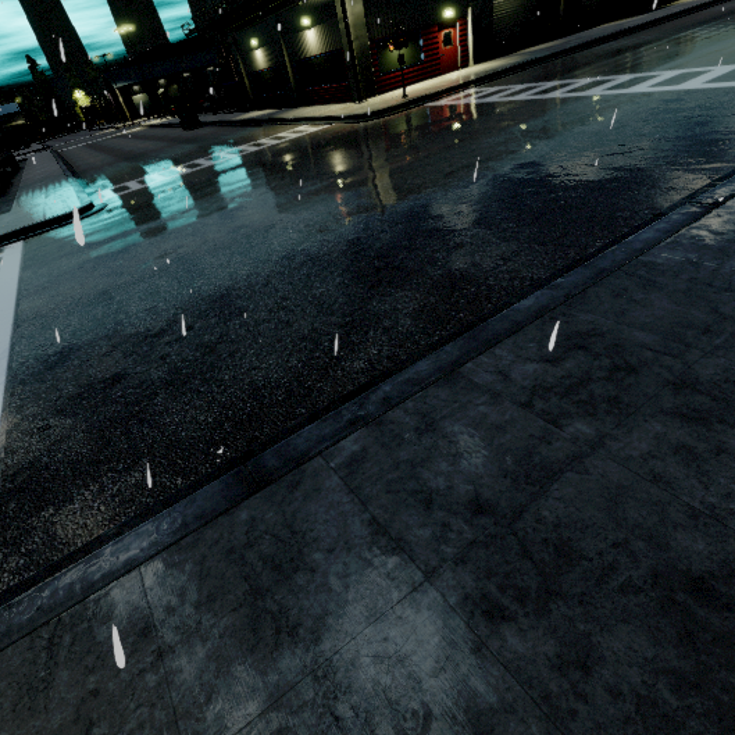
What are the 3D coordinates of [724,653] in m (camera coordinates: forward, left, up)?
(1.92, -1.52, -1.22)

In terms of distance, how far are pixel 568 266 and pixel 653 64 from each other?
15.8 metres

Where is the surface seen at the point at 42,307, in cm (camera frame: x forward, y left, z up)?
(818, 609, 111)

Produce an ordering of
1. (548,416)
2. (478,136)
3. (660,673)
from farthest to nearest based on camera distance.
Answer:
(478,136), (548,416), (660,673)

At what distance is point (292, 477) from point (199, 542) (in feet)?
2.42

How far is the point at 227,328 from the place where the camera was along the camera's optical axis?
5.95 metres

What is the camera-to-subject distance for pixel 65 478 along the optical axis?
410 cm

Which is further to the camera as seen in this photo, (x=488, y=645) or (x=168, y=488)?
(x=168, y=488)

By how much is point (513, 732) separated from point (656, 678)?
0.65 m

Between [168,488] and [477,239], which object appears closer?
[168,488]

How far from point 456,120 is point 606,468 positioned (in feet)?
49.8

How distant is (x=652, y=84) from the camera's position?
43.1ft

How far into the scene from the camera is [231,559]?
2.75 m

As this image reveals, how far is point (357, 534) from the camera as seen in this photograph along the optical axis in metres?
2.73

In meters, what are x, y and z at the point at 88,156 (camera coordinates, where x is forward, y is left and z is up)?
(37.23, 23.66, 17.83)

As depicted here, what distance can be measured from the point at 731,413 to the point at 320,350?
3605mm

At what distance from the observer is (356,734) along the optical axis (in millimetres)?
1925

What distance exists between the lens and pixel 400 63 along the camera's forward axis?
776 inches

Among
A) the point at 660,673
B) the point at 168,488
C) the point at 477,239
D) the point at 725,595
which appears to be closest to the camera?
the point at 660,673

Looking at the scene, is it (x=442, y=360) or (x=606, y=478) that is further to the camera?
(x=442, y=360)

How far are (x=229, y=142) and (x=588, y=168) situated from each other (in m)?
20.8

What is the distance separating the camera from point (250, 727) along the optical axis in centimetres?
201

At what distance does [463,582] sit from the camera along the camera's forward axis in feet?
7.77
